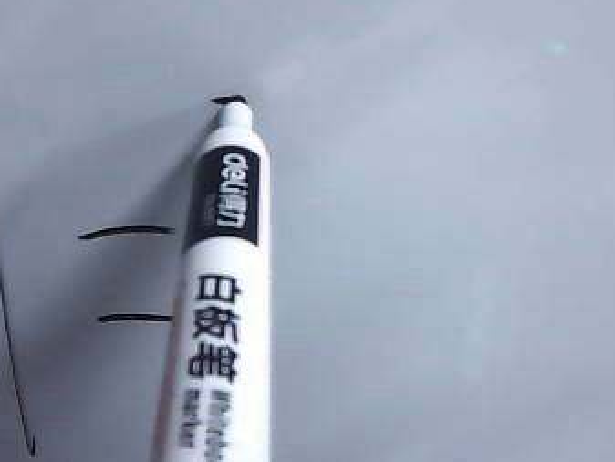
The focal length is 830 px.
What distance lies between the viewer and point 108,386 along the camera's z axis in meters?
0.248

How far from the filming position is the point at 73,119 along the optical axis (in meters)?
0.198

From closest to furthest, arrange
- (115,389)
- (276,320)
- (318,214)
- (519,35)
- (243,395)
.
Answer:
(243,395) < (519,35) < (318,214) < (276,320) < (115,389)

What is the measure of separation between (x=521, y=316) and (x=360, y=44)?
75 millimetres

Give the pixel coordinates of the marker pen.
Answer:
[214,322]

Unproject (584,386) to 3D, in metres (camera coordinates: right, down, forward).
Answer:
(0.067, 0.037, 0.203)

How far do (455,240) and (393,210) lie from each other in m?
0.016

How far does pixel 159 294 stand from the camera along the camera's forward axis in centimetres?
22.2

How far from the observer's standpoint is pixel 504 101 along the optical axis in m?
0.169

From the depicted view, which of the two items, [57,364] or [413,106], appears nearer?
[413,106]

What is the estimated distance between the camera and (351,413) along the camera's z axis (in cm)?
22.8

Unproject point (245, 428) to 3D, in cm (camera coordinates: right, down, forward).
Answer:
(-0.8, 2.5, 10.4)

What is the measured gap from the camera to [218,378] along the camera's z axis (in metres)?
0.109

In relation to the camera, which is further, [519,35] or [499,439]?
[499,439]

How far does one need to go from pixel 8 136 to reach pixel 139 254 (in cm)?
4.4

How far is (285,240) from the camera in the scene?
202 millimetres

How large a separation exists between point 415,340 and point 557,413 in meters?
0.040

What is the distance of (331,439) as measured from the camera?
236mm
